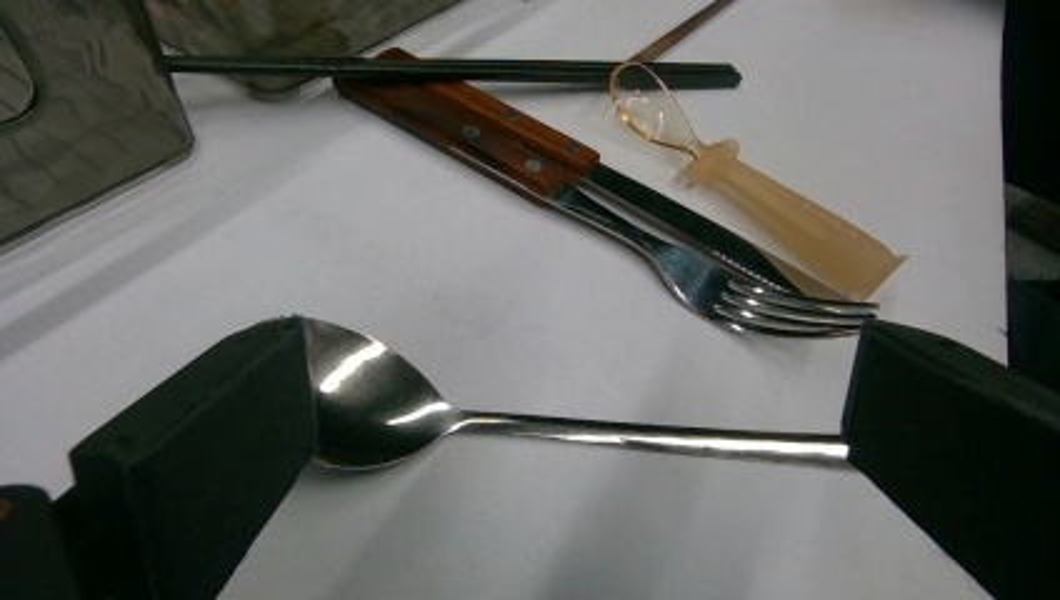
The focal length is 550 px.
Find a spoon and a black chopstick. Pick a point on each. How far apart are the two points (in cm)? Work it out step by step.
Spoon: pixel (848, 256), depth ≈ 17.9 cm
Black chopstick: pixel (686, 76), depth ≈ 25.1 cm
Gap in the image plane ≈ 9.5 cm
Depth gap = 25.1 − 17.9 = 7.2 cm
Distance = √(gap in the image plane² + depth gap²) = √(9.5² + 7.2²) = 11.9 cm
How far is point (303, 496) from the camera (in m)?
0.12
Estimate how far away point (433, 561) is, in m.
0.12
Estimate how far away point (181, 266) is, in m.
0.15
